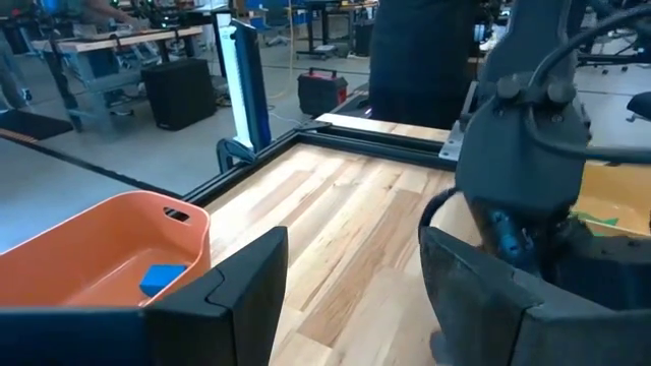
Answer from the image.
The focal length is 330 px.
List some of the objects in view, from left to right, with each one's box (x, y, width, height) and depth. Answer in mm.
1. orange plastic bin: [0, 191, 211, 115], 360 mm
2. black floor mat: [0, 110, 72, 31], 3454 mm
3. wooden workbench: [32, 26, 169, 27], 2710 mm
4. blue block: [139, 264, 48, 33], 331 mm
5. black box: [141, 59, 76, 71], 3207 mm
6. wooden workbench: [206, 115, 272, 251], 336 mm
7. black box: [298, 67, 50, 50], 3301 mm
8. yellow plastic bin: [574, 163, 77, 73], 434 mm

